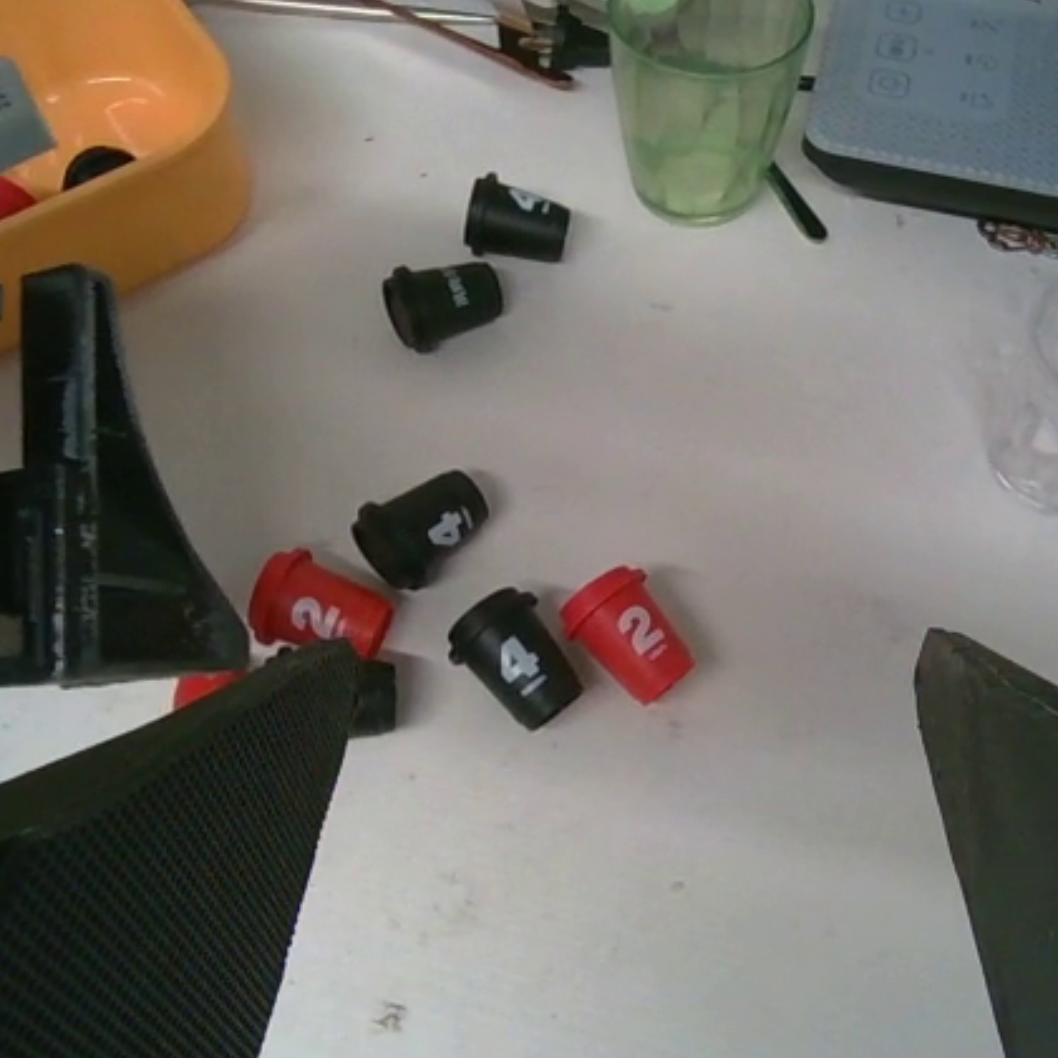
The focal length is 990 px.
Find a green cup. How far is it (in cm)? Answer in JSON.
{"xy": [711, 23], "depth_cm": 43.1}
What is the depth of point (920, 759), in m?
0.342
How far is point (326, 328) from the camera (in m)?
0.427
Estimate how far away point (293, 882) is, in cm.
12.6
